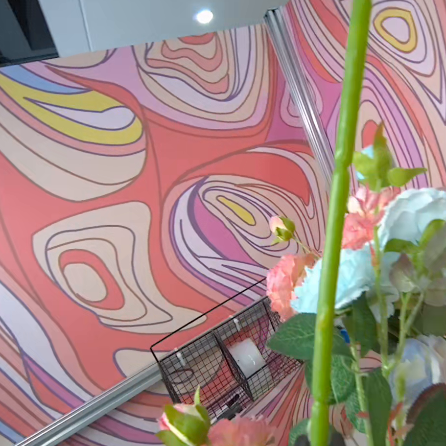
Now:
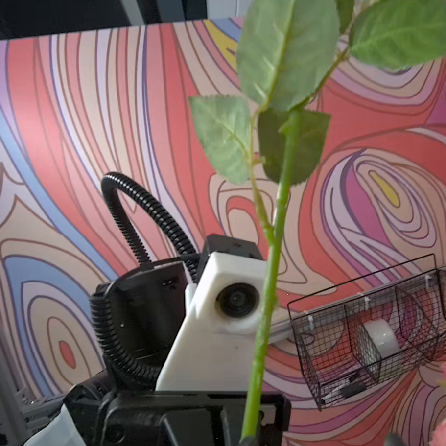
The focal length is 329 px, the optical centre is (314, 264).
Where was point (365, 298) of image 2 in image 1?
[234, 320]
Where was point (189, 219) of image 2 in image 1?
[14, 286]
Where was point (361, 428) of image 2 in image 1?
hidden
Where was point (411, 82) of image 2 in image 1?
[243, 105]
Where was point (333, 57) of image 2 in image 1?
moved
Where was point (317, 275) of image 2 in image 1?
[182, 309]
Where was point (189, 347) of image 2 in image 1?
moved
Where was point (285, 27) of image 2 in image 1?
out of view
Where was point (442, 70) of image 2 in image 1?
[271, 90]
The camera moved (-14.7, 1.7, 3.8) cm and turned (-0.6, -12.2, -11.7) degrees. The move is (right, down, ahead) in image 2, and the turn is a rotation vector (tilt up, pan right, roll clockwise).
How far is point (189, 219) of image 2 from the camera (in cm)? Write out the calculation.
Same point in image 1: (14, 286)
Lens distortion: small
Without the rotation = (14, 286) rotated by (0.6, 12.2, 11.7) degrees = (124, 234)
Parallax in x = 124 - 189 = -65 px
Pixels from centre = 124 - 314 = -190 px
Depth = (focal length × move right - pixels from centre × move ahead) / parallax = (329 × (-14.7) - (-190) × 3.8) / (-65) = (-4836.3 - (-722)) / (-65) = -4114.3 / (-65) = 63.3 cm
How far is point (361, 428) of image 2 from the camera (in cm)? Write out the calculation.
Same point in image 1: hidden, so can't triangulate
Estimated depth ≈ 76.4 cm
